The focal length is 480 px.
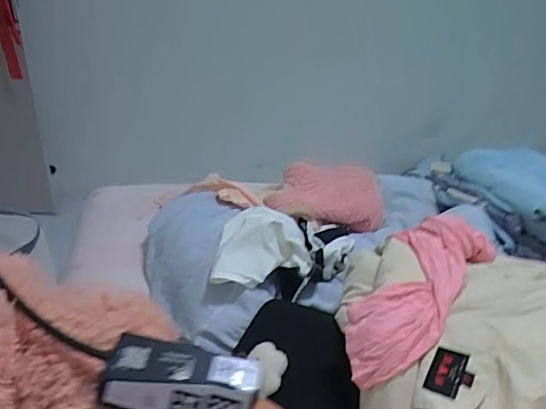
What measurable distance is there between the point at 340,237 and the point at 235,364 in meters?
0.82

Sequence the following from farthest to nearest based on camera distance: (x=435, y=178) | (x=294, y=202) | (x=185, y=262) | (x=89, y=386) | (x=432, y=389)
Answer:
1. (x=435, y=178)
2. (x=294, y=202)
3. (x=185, y=262)
4. (x=432, y=389)
5. (x=89, y=386)

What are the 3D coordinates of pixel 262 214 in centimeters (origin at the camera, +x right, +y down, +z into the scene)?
(-2.4, 2.0, 103.4)

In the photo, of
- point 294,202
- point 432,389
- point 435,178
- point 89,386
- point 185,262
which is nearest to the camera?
point 89,386

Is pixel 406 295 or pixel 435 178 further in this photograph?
pixel 435 178

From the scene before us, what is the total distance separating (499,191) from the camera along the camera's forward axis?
1.31 metres

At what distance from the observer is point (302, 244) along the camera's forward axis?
1027 mm

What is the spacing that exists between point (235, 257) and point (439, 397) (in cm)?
46.2

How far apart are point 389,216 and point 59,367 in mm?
1188

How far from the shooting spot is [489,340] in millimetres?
658

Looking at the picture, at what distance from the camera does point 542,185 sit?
1.23 metres

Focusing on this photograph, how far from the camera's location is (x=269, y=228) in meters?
0.96

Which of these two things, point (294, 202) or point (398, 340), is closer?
point (398, 340)

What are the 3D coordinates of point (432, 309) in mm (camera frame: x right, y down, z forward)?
(232, 153, 698)

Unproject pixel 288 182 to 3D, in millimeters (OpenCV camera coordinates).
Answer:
(43, -60, 1306)

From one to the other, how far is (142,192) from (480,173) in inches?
40.75

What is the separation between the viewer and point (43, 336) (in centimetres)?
22.9

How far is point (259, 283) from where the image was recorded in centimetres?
96.2

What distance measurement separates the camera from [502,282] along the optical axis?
2.453 feet

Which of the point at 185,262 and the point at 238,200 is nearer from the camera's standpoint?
the point at 185,262

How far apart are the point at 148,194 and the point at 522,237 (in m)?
1.07

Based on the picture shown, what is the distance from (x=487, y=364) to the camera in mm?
637

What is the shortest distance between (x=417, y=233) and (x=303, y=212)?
37.4cm
